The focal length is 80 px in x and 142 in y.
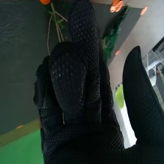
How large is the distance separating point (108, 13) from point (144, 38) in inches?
7.67

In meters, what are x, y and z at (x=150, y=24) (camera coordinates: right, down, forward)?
(0.187, -0.088, 0.226)

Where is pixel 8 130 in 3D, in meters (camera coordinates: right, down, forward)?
(-0.255, 0.095, 0.282)

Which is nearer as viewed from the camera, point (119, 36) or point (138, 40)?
point (119, 36)

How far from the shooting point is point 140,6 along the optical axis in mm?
170

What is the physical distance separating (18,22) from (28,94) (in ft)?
0.435

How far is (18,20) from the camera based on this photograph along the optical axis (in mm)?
101

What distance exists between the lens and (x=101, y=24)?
156 mm

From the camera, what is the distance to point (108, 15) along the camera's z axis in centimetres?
15.0

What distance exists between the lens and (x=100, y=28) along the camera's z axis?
161 mm

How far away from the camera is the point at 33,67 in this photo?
158mm

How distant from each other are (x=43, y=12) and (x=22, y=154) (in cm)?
129.0

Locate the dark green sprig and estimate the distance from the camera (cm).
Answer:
[114,34], 17.6 cm

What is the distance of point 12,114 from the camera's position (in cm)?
23.2

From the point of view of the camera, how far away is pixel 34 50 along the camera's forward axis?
135 mm

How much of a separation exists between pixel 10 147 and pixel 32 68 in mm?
1247

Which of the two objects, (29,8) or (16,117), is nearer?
(29,8)

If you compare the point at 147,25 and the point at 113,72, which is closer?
the point at 147,25
